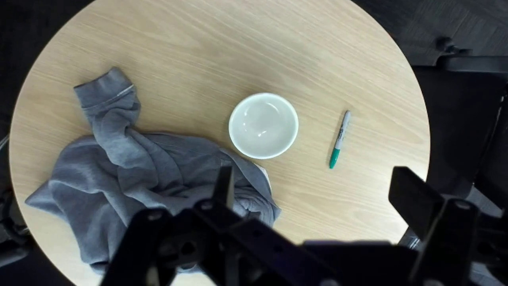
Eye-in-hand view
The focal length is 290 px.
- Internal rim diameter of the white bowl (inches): 5 inches
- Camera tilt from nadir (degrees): 24 deg
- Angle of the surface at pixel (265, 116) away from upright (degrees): 87 deg
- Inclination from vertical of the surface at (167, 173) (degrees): 64 deg
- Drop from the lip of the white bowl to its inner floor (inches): 2 inches
